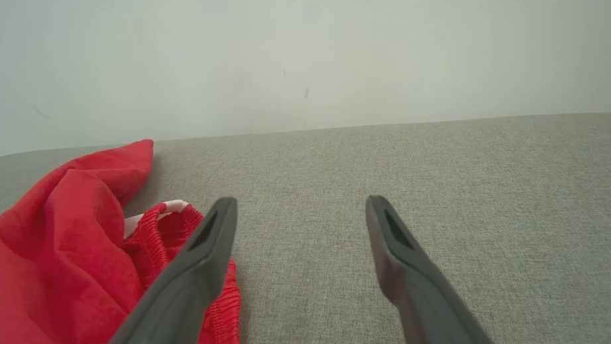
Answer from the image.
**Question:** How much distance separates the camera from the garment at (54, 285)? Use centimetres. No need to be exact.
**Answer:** 18

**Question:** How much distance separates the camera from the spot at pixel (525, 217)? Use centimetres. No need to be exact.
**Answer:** 22

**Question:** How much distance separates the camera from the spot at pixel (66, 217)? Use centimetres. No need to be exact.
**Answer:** 19

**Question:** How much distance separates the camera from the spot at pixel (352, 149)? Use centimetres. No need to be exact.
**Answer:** 33

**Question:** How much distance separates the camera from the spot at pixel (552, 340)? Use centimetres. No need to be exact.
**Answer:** 15

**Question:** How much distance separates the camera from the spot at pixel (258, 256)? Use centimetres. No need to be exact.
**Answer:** 22

